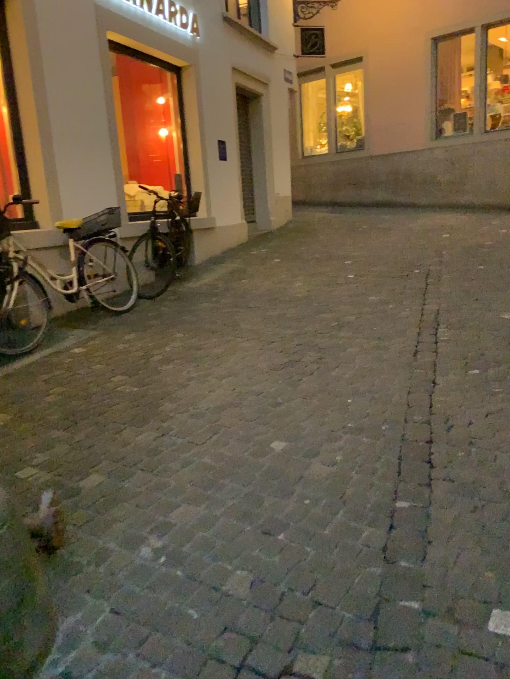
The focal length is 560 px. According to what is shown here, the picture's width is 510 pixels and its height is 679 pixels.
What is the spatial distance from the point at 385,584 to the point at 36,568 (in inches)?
43.2

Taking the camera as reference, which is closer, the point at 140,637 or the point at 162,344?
the point at 140,637

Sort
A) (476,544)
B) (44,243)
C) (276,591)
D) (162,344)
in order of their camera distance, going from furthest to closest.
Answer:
(44,243) > (162,344) > (476,544) > (276,591)

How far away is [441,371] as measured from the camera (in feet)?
11.4

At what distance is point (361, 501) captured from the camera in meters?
2.30

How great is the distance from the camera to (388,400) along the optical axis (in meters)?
3.15

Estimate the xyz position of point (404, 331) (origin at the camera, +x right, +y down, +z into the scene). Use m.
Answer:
(1.13, -0.06, 4.26)

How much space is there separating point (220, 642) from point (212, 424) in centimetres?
140

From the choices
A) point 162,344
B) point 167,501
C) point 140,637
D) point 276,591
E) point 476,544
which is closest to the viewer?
point 140,637

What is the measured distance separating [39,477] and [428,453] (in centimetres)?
176

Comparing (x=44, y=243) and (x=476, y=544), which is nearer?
(x=476, y=544)

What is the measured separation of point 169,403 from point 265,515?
3.97ft

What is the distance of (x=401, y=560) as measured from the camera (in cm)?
196

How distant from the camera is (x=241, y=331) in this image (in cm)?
445

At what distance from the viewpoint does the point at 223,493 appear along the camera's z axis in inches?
93.9

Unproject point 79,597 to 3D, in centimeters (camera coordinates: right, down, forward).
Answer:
(-58, 85, 186)

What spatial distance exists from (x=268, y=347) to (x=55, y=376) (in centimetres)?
147

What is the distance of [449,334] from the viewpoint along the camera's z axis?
4.14 metres

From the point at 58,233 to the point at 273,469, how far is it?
3.30 m

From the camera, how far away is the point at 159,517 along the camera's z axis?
2245 millimetres

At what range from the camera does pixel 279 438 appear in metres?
2.82

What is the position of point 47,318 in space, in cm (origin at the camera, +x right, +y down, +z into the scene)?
(-176, -18, 477)

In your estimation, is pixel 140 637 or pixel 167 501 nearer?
pixel 140 637
